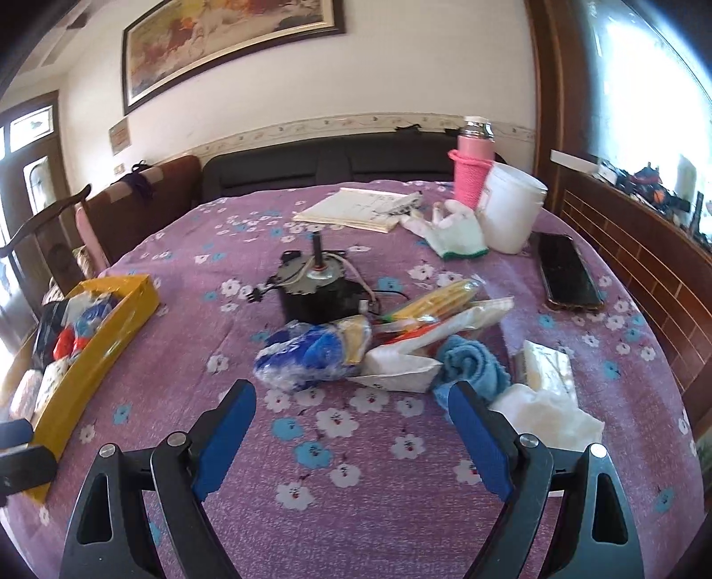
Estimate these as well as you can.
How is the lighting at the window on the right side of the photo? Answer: The window is very bright and looks washed out.
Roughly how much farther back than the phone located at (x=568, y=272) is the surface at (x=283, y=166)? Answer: approximately 1126 millimeters
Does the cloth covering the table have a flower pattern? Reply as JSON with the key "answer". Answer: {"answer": "yes"}
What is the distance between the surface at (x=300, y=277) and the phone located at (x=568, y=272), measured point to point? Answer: approximately 307 millimeters
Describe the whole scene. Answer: A table with a purple cloth holds a mix of household items, including a black motor-like device, packets, a blue rag and a dark phone. Black gripper fingers with blue pads reach in from the bottom edge. Behind the table are a dark padded seat, a pale wall with a framed picture, and a bright window to the right.
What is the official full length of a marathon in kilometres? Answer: 42.195 km
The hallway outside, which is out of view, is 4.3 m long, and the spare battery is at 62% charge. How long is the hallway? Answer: 4.3 m
